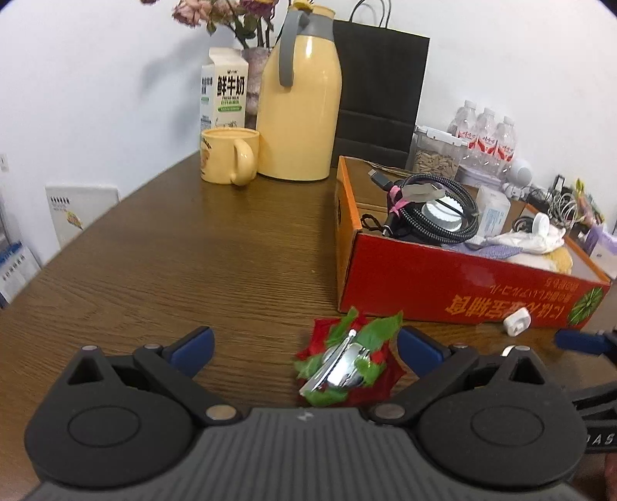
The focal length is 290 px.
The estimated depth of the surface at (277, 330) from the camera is 7.8in.
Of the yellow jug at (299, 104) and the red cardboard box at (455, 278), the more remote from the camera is the yellow jug.
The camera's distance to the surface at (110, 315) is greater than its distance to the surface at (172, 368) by 4.0in.
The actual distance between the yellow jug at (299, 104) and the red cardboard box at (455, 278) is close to 13.5in.
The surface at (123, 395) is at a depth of 2.2in.
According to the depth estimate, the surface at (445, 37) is 18.8in from the camera.
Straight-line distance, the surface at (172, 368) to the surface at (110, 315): 5.9in.
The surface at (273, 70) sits 14.6in from the camera.
